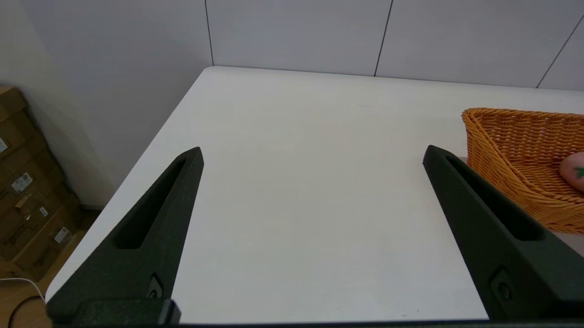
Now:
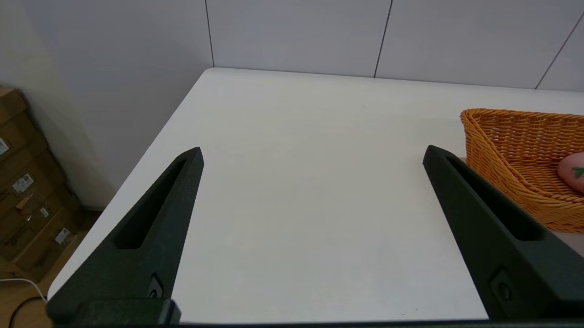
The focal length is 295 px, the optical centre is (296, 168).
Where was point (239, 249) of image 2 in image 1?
[239, 249]
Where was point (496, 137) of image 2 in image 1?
[498, 137]
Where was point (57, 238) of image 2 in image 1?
[56, 238]
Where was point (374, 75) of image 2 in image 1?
[374, 74]
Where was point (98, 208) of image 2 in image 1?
[98, 207]
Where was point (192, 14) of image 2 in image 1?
[192, 12]
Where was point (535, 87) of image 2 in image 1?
[536, 86]
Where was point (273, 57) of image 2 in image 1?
[274, 55]
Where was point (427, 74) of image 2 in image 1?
[428, 74]
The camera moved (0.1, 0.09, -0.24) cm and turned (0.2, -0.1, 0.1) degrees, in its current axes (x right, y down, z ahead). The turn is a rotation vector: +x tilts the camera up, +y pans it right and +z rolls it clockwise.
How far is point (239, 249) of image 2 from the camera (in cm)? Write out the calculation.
Match in image 1: (239, 249)
Lens distortion: small
Without the rotation = (239, 249) rotated by (-0.2, 0.1, -0.1) degrees = (240, 250)
Shift in x = 240 - 239 = 1 px, too small to triangulate
Estimated depth ≈ 32.8 cm
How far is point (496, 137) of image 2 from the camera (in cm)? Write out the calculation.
Match in image 1: (498, 137)
Lens distortion: small
Without the rotation = (498, 137) rotated by (-0.2, 0.1, -0.1) degrees = (499, 138)
Shift in x = 499 - 496 = 3 px, too small to triangulate
Estimated depth ≈ 45.8 cm
